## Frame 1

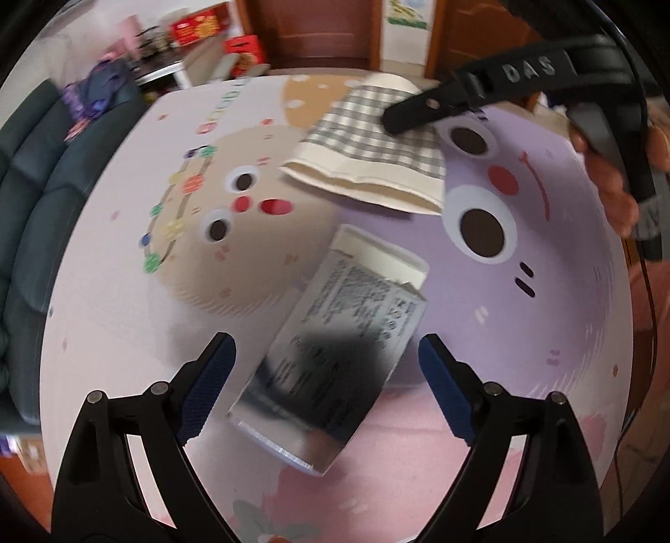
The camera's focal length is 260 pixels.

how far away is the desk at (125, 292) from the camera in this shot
165 millimetres
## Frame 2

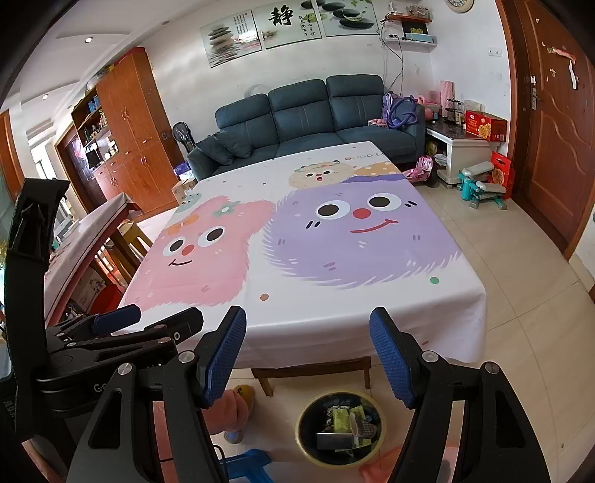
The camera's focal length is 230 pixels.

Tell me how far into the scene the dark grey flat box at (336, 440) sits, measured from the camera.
526 millimetres
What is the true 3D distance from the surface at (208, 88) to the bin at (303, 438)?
2953 millimetres
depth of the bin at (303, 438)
481 millimetres
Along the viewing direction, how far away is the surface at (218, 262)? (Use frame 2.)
392 millimetres
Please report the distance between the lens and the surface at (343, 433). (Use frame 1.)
104 millimetres
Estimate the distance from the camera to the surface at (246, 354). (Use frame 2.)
317 millimetres
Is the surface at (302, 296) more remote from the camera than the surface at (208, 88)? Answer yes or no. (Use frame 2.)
no
